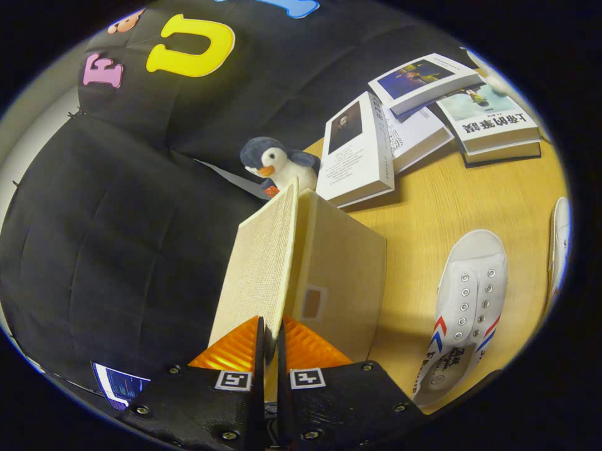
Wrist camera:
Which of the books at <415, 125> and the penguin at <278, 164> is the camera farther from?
The penguin.
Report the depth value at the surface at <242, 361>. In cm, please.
Approximately 7.7 centimeters.
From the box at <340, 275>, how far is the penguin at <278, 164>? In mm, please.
Approximately 316 millimeters.
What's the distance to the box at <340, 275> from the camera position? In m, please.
Approximately 0.211 meters.
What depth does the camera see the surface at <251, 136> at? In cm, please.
Approximately 74.8 centimeters.
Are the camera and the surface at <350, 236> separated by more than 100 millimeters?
Yes.
